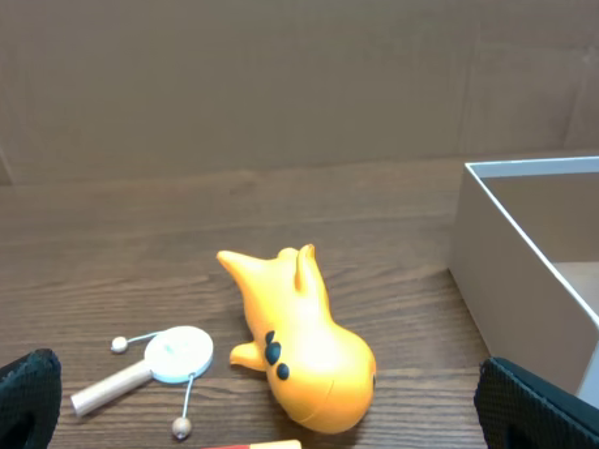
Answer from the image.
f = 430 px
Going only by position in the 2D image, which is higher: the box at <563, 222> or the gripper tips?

In the 2D image, the box at <563, 222> appears higher than the gripper tips.

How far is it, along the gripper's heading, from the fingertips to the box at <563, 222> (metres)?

Around 0.246 metres forward.

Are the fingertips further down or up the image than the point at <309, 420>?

The fingertips are further up in the image.

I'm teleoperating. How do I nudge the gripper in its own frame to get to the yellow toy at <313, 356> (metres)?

The gripper should go 0.023 metres right, 0.099 metres down and 0.108 metres forward.

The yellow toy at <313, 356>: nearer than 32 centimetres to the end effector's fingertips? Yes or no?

Yes

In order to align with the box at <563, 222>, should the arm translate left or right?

Confirmed: right.

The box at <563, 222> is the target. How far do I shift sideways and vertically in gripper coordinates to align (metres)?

The sideways and vertical offset from the gripper's axis to the box at <563, 222> is 0.243 metres right and 0.083 metres down.

